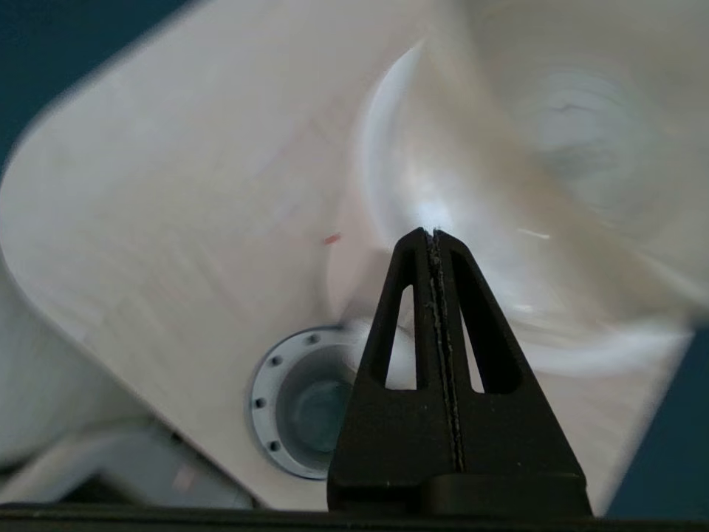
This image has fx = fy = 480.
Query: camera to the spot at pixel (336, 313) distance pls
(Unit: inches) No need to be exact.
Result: 17 in.
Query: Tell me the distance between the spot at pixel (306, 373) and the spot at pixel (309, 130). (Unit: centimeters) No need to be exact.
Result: 26 cm.
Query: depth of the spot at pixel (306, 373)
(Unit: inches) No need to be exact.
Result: 15 in.
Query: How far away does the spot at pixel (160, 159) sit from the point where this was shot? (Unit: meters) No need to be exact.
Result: 0.47 m.
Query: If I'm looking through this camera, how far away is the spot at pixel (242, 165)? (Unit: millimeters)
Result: 482 mm.
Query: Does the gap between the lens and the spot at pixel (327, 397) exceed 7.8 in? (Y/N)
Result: Y.
